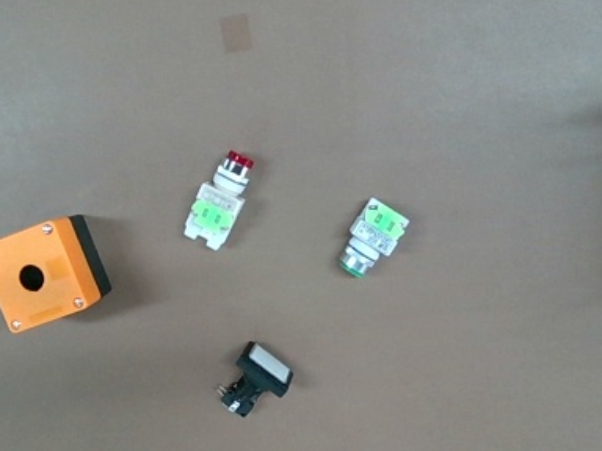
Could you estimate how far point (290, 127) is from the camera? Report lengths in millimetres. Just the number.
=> 532
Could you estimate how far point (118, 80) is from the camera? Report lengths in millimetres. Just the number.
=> 529
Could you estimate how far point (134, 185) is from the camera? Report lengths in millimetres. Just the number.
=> 539
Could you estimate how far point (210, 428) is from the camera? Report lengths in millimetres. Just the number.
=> 565
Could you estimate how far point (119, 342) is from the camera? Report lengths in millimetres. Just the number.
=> 557
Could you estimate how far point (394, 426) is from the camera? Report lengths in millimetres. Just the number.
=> 562
